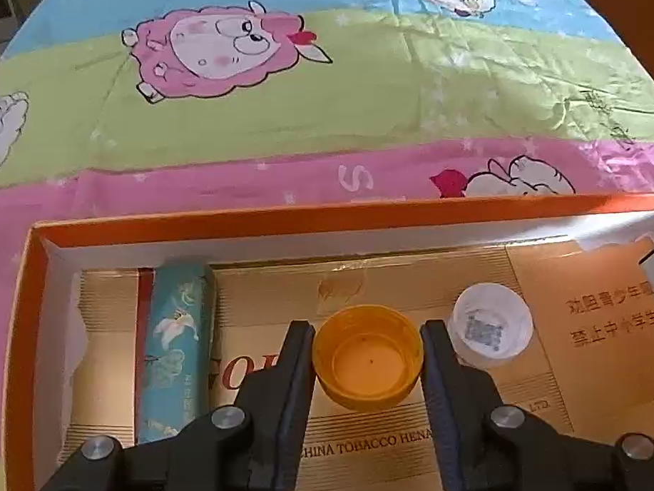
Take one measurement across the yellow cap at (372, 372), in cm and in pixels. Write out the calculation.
Physical span ≈ 3.0 cm
Edge pixels: (356, 305), (381, 409)
Span in pixels = √((381 - 356)² + (409 - 305)²) = 107 px
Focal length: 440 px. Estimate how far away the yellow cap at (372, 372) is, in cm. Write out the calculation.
Distance from the camera = focal length · physical span / span in pixels = 440 · 3.0 / 107 = 12.3 cm
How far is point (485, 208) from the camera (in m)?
0.16
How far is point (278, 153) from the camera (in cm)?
19.7
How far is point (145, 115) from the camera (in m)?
0.20
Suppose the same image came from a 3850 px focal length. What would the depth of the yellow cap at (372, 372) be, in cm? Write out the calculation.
Distance from the camera = focal length · physical span / span in pixels = 3850 · 3.0 / 107 = 107.9 cm
